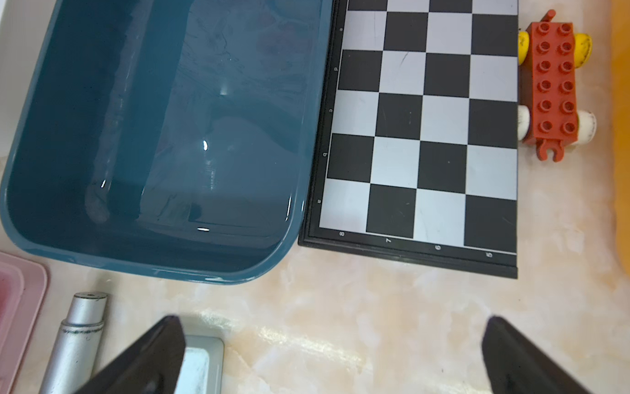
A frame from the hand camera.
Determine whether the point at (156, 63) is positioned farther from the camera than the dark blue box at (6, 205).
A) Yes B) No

A)

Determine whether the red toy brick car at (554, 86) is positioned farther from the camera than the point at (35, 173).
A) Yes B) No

B)

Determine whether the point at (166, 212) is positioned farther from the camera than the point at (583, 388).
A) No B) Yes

B)

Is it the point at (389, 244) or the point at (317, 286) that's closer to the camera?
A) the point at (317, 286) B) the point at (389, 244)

B)

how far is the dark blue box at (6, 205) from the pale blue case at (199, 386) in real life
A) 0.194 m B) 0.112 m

A)

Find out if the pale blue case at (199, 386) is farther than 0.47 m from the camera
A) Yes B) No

B)

